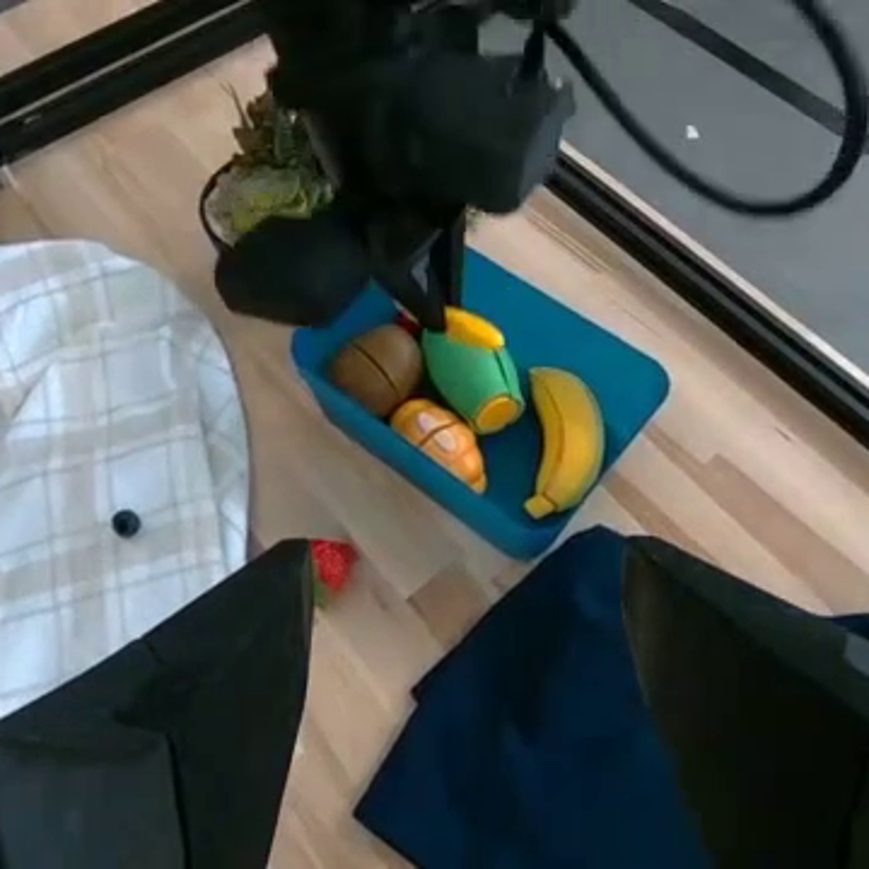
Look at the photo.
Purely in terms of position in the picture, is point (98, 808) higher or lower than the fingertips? Point (98, 808) is lower in the picture.
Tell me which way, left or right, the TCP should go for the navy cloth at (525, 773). Easy: right.
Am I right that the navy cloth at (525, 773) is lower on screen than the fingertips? Yes.
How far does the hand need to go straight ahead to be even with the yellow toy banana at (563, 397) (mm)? 343mm ahead.
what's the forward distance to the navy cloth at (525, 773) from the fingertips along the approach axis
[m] 0.208m more.
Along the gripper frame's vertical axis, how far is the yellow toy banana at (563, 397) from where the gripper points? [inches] Move 3.3in down.
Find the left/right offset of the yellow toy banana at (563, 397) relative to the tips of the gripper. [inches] Should be 3.2in to the right.
